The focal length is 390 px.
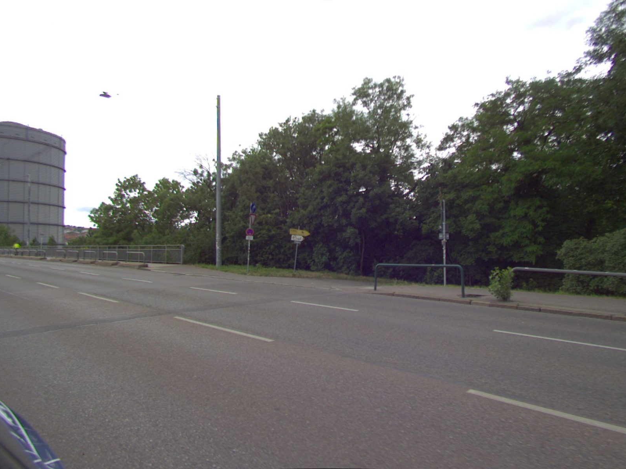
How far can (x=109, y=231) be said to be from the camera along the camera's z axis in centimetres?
4114

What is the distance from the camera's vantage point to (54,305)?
9.99 m

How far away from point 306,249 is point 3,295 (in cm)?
1824

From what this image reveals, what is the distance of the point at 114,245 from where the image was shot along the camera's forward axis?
39.2 m

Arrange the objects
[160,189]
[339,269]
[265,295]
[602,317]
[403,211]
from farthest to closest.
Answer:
[160,189] > [339,269] > [403,211] > [265,295] > [602,317]

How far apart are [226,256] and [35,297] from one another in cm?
1703

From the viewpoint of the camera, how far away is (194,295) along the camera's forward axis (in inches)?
461

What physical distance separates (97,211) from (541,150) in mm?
42810

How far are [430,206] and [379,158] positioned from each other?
450cm

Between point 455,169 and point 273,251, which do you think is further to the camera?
point 273,251

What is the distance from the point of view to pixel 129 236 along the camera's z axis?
130 feet

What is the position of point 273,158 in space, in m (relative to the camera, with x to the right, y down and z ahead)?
(-3.16, -5.92, 31.50)

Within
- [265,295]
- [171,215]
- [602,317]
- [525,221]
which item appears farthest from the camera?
[171,215]

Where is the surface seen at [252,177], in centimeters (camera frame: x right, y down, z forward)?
(-439, -411, 2898)

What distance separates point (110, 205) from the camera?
42.4 meters

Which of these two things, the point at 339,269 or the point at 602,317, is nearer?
the point at 602,317

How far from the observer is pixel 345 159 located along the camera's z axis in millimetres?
25735

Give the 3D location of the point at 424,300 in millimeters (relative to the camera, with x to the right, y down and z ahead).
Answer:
(3174, 1821, 10993)

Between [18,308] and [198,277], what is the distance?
9.91 metres

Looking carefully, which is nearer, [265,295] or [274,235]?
[265,295]

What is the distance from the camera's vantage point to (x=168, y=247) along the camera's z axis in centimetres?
2890

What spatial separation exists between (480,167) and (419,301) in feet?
55.1

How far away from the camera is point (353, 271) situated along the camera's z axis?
25.9 metres
